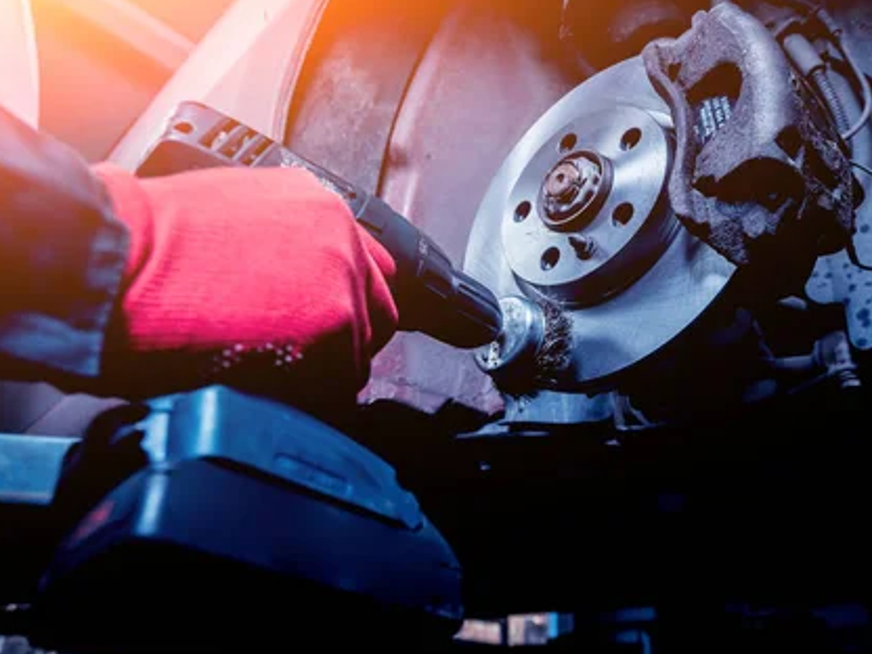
**Which of the two, the red glove or the brake rotor hub near (590,206), is further from the camera?**
the brake rotor hub

**The point at (344,154) or the brake disc, farther from camera?**
the point at (344,154)

**How far into the scene is the point at (42,198), counting from the camera? Use centimeters. A rough figure will do.**
about 31 centimeters

**From this vantage point, how far off is the point at (422,447)? Use centimeters. A rough figure will do.**
about 60 centimeters

**I want to know how far the point at (309,275) is from the camera. Use centimeters. A rough figure will do.**
about 37 centimeters

**how far is the red glove near (246,286) from the brake disc near (598,229) in real life
Use centimeters. A rough figure will do.**
about 27 centimeters

